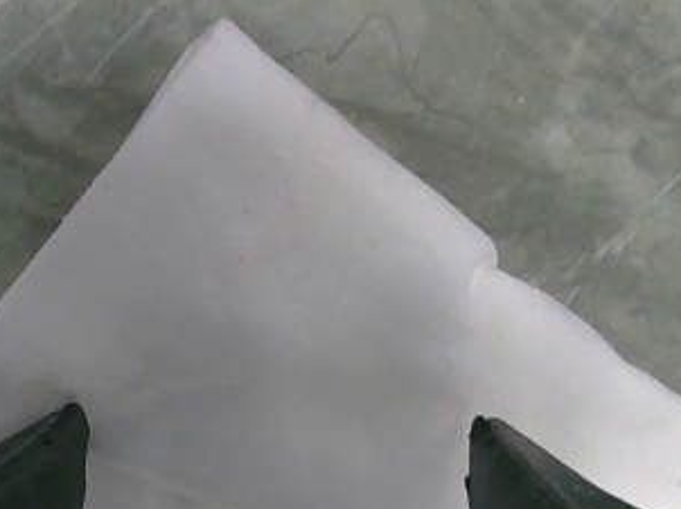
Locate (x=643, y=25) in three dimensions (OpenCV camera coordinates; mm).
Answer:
(57, -43, 172)

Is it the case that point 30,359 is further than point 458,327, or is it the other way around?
point 458,327

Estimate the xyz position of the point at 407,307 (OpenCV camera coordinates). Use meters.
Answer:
(0.012, 0.010, 0.163)

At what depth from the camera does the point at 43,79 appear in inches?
5.49

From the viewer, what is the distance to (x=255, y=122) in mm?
150

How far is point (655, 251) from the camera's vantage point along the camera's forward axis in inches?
7.23

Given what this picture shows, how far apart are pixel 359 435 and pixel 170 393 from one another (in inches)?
1.45

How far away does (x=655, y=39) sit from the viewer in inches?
6.83

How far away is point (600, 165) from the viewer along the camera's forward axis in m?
0.175

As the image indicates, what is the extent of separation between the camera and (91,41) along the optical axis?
141mm

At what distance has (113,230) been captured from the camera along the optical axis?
147 millimetres

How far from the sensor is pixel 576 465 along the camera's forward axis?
18.1 cm

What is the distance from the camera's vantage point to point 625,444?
0.185m

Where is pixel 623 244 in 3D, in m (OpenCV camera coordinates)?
(0.057, -0.002, 0.181)

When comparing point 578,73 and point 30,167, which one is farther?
point 578,73

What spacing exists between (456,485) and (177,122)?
88mm

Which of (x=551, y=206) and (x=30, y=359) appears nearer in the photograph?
(x=30, y=359)

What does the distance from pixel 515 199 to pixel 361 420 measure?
51 mm

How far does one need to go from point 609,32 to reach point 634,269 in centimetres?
4.7

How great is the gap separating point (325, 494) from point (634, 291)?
0.076m

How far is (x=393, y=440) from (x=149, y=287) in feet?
0.180
